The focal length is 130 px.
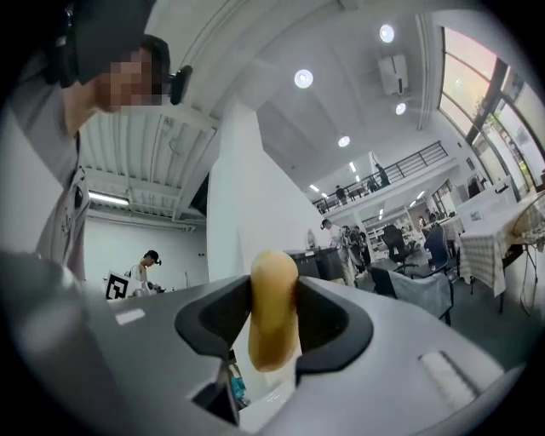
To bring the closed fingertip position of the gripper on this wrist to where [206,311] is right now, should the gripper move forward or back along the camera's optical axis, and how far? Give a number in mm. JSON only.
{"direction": "back", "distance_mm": 53}

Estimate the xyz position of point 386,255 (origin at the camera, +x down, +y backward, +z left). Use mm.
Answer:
(1704, -4304, -4684)

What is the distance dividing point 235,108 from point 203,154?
32.61 inches

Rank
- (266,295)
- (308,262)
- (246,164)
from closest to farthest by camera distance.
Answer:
(266,295)
(246,164)
(308,262)

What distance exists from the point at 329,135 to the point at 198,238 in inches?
256.09

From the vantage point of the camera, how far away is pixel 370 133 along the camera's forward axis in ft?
14.53

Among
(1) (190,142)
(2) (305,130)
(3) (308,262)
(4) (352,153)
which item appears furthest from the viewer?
(4) (352,153)

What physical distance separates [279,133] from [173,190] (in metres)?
4.40

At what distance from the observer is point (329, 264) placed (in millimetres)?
1435

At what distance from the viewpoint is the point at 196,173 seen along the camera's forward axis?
5.566ft

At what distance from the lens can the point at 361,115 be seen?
380.5 centimetres

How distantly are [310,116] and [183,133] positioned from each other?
4.66 meters

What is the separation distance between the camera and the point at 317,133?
482.3 cm

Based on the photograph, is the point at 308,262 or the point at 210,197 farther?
the point at 210,197

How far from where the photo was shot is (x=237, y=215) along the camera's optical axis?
1.699 ft

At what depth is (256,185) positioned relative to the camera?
0.67 metres

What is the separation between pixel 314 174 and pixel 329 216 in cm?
252.3

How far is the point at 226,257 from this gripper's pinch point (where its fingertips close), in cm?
48.5

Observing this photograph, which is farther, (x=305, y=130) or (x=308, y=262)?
(x=305, y=130)

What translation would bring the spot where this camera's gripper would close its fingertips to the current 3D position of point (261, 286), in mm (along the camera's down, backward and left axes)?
(3, 14, 3)

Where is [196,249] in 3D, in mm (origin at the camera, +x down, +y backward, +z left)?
(1086, -3530, 2418)

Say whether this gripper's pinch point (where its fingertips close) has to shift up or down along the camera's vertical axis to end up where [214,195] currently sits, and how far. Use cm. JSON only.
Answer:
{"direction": "up", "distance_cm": 29.0}

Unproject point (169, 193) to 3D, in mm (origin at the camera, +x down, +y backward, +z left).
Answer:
(-415, -2120, 2078)

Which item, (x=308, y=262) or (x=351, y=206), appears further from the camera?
(x=351, y=206)

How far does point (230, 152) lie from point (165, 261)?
12.429 ft

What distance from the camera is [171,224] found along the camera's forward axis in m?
2.95

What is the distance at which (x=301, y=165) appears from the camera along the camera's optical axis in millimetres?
6329
